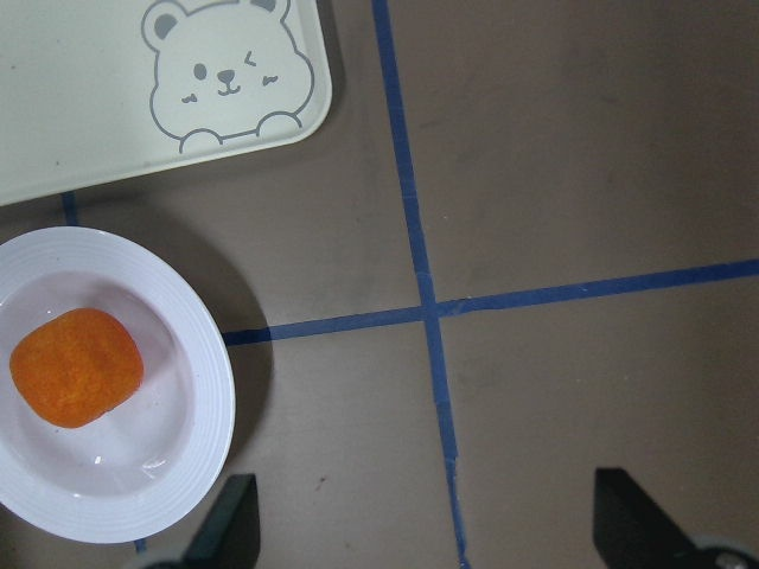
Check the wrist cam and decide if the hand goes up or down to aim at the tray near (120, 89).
Up
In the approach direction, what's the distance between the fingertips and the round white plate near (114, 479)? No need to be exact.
0.23 m
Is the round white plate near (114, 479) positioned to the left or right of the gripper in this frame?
Left
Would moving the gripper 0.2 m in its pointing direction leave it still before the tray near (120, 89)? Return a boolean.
True
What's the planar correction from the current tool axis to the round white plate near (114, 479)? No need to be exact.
0.21 m to the left, 0.11 m down
